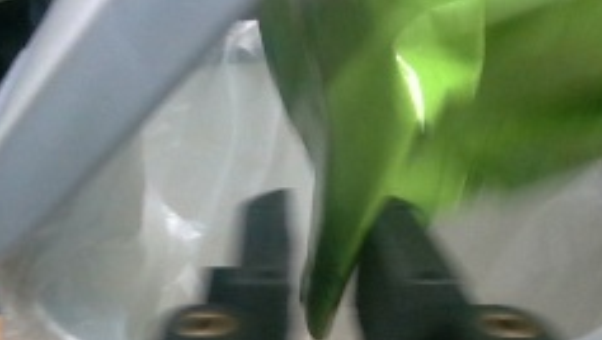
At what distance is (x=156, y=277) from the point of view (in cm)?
23.5

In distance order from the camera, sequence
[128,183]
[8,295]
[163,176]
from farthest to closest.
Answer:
[163,176] → [128,183] → [8,295]

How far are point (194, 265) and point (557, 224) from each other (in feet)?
0.522

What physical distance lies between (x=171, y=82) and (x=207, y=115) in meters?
0.197

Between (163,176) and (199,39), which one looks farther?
(163,176)

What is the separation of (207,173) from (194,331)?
199 mm

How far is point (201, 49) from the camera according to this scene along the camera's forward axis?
63 millimetres

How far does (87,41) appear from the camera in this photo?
0.218 ft

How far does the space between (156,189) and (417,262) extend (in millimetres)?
181

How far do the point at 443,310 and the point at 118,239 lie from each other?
0.131m

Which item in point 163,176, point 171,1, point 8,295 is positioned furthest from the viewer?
point 163,176

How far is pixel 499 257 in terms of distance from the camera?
24.4cm

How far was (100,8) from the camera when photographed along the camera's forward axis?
0.212 ft

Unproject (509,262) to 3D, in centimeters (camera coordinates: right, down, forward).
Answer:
(8.9, 4.0, 23.9)

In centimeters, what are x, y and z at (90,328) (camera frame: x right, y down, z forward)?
(-5.0, 3.8, 12.6)

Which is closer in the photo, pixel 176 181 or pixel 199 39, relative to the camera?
pixel 199 39

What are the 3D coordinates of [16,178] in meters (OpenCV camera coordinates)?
(-0.043, 0.001, 0.081)

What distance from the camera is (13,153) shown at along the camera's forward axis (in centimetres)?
7.9

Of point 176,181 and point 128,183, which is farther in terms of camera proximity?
point 176,181

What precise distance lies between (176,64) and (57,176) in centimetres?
2.7

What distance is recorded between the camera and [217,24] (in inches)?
2.44

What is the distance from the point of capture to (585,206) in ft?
0.658

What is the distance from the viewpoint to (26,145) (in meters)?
0.077
